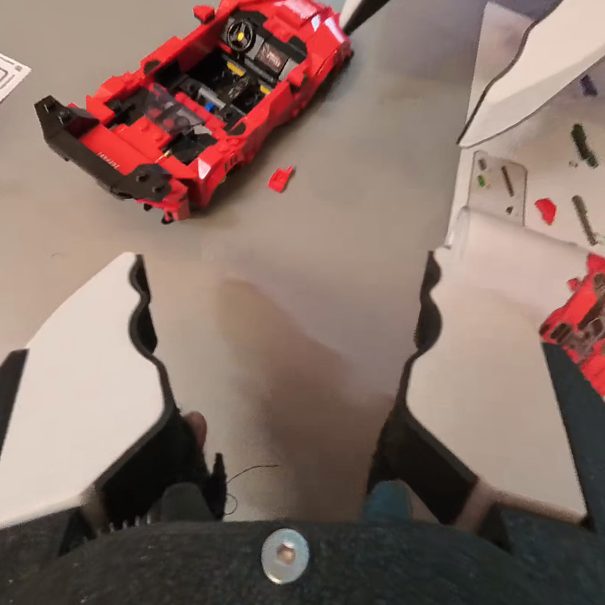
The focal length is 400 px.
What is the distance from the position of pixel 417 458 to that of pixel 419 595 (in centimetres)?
2.6

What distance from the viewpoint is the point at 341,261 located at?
0.203 metres

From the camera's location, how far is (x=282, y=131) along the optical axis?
0.714 ft

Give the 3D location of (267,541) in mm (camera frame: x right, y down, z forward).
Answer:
(-5, 30, 54)

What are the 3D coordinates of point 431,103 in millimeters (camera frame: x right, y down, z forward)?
(78, -123, 242)

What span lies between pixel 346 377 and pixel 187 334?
0.074 metres

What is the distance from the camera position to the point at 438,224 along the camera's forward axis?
0.720 feet

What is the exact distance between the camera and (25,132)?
19.0 centimetres

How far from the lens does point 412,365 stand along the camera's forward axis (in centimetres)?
8.4

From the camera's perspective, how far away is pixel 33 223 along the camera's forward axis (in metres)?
0.180

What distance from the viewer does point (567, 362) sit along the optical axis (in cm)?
8.5

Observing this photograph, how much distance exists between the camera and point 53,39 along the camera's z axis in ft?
0.676

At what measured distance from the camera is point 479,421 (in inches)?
2.88

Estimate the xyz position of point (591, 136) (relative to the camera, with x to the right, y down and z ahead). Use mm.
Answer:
(182, -107, 257)
